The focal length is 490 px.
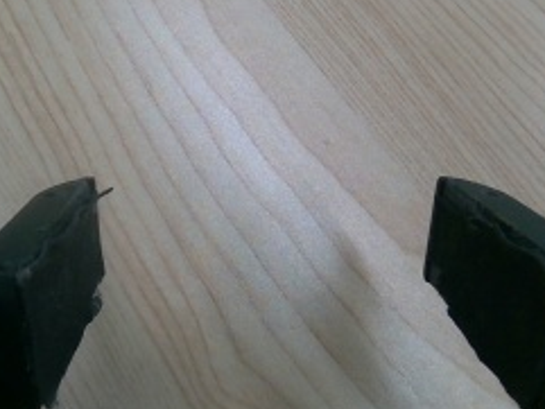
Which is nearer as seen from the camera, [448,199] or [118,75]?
[448,199]

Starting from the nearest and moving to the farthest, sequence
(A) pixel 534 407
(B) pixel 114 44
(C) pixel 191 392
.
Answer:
(A) pixel 534 407 → (C) pixel 191 392 → (B) pixel 114 44

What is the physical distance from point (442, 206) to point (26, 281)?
74mm

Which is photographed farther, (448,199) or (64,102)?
(64,102)

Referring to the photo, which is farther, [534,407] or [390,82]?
[390,82]

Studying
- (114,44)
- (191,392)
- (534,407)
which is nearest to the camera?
(534,407)

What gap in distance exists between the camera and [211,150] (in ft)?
0.481

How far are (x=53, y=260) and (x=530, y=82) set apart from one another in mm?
153

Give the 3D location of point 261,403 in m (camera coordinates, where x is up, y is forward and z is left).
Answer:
(-0.052, 0.132, 0.003)

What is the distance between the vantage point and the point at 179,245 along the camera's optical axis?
0.139 meters

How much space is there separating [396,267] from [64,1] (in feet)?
0.439

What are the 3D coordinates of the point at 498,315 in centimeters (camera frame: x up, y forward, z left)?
(-1.8, 8.3, -3.6)

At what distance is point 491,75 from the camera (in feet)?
0.531

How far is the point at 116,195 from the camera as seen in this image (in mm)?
141

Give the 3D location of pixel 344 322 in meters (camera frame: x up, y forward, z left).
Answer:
(-0.032, 0.139, -0.019)

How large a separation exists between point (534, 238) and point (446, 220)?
20 mm

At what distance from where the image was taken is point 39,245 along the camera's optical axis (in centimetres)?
7.0

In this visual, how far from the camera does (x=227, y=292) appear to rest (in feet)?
0.452

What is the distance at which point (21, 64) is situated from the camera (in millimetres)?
146

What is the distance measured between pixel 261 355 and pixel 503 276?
73 millimetres

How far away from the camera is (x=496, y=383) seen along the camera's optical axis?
139 millimetres

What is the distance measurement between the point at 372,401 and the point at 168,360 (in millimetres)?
55

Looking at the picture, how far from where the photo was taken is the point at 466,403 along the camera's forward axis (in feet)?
0.450
